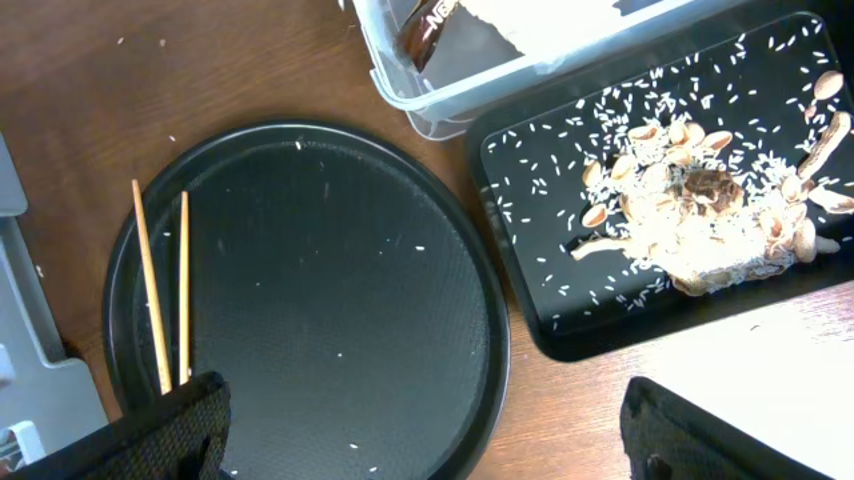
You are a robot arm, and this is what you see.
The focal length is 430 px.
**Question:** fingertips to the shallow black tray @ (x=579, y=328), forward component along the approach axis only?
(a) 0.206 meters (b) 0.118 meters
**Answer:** a

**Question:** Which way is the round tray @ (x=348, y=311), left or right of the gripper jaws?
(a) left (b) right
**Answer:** a

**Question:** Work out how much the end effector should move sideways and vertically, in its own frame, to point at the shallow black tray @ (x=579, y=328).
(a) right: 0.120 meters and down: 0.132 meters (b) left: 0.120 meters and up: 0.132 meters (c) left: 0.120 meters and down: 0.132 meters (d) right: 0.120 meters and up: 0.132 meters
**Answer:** a

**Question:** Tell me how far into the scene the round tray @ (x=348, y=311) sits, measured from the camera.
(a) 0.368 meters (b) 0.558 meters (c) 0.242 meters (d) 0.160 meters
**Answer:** a

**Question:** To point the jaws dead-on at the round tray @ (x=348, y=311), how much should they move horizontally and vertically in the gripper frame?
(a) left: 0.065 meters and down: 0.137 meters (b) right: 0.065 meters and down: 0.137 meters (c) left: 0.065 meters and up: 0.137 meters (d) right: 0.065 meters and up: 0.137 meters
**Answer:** a

